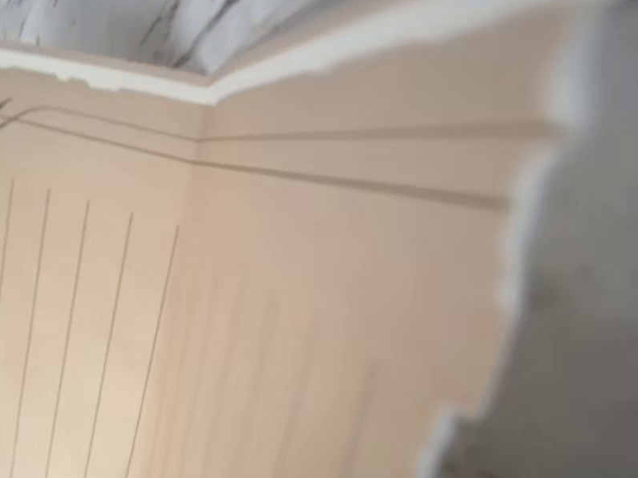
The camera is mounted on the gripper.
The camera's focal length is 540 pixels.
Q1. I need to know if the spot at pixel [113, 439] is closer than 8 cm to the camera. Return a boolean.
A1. False

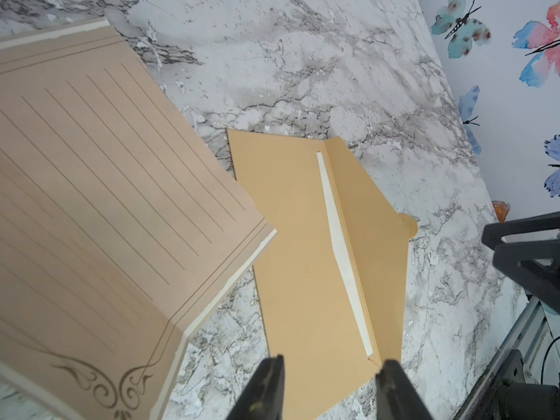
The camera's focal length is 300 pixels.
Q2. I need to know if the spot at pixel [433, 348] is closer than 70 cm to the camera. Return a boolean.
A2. True

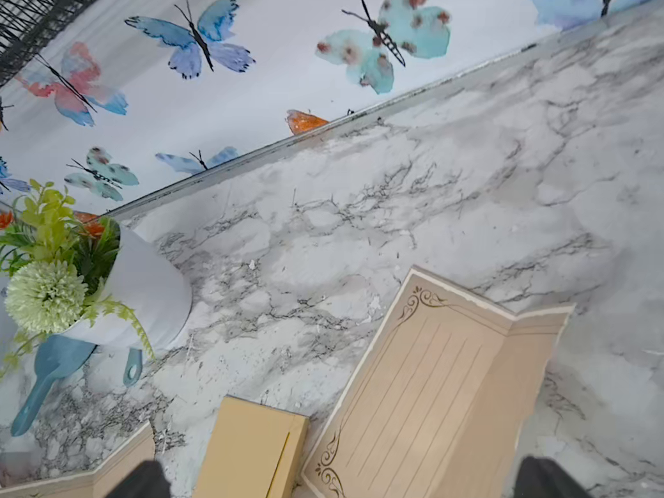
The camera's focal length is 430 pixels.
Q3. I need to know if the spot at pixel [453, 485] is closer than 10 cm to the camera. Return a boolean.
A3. False

